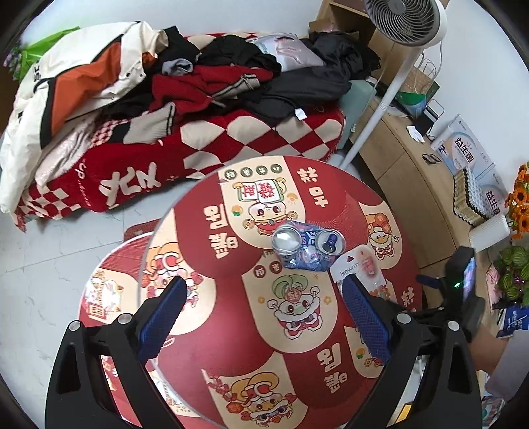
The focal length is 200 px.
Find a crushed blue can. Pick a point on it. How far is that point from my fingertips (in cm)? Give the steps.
Where the fingertips would meet: pixel (262, 272), depth ≈ 13.1 cm
Crushed blue can: pixel (306, 246), depth ≈ 34.3 cm
Ahead = object depth - fingertip depth = 34.3 - 13.1 = 21.2 cm
Right of the fingertips ≈ 7.4 cm
Down from the fingertips ≈ 1.2 cm
Straight-line distance = √(ahead² + right² + down²) = √(21.2² + 7.4² + 1.2²) = 22.5 cm
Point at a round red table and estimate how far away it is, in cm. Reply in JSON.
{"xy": [231, 330], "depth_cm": 27.5}
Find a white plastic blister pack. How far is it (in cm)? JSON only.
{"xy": [364, 269], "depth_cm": 34.6}
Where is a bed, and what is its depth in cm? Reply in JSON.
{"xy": [165, 158], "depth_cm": 60.8}
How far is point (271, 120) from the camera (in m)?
0.648
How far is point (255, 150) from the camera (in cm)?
74.2
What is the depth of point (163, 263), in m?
0.299
